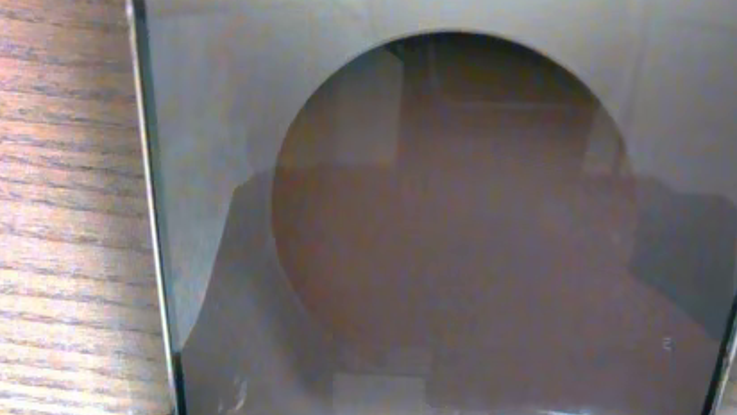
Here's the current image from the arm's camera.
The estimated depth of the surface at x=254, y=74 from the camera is 3.0in.
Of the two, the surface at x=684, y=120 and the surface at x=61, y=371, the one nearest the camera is the surface at x=684, y=120.
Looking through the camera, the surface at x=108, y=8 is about 3.2in away.
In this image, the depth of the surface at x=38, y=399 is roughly 4.0in.
